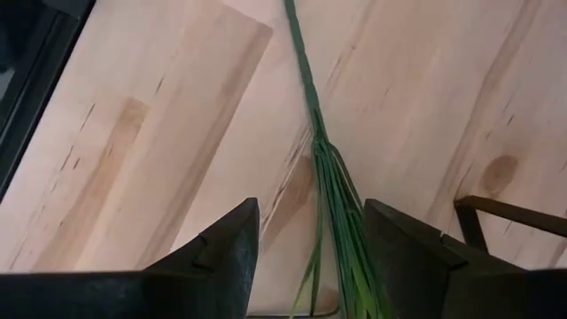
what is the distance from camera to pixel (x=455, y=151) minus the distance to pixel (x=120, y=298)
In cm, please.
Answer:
Pixel (x=455, y=151) is farther from the camera than pixel (x=120, y=298) by 13.6 cm.
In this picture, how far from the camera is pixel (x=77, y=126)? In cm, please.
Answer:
In this image, the depth of pixel (x=77, y=126) is roughly 16.1 cm.
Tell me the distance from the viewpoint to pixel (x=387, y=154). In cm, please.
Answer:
The distance between the lens and pixel (x=387, y=154) is 16.9 cm.
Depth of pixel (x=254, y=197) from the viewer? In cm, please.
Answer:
The estimated depth of pixel (x=254, y=197) from the camera is 16.7 cm.
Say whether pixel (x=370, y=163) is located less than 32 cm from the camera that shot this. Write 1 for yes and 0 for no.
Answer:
1
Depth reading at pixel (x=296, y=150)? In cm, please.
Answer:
In camera coordinates, pixel (x=296, y=150) has a depth of 16.7 cm.
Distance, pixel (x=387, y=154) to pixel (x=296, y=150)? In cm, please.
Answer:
Straight-line distance, pixel (x=387, y=154) to pixel (x=296, y=150): 5.4 cm.
